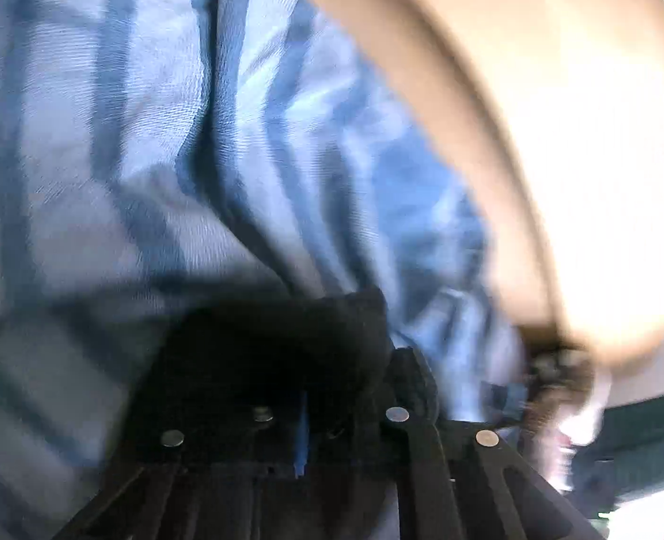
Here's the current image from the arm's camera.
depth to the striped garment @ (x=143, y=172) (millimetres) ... 90
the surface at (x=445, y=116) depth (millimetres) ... 229
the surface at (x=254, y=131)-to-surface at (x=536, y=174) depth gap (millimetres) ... 111
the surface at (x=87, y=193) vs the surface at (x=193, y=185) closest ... surface at (x=87, y=193)
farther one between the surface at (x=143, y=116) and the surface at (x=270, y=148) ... surface at (x=270, y=148)
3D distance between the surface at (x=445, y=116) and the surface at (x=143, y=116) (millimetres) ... 244
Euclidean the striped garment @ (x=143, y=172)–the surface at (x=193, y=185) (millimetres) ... 22
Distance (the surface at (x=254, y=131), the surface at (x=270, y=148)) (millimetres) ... 11
